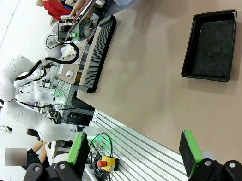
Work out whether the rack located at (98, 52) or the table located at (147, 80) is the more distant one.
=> rack
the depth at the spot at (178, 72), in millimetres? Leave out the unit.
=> 464
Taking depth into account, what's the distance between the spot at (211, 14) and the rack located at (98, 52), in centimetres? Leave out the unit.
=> 73.0
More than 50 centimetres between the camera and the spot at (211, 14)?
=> nope
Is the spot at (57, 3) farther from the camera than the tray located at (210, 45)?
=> yep
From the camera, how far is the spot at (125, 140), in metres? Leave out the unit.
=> 0.836
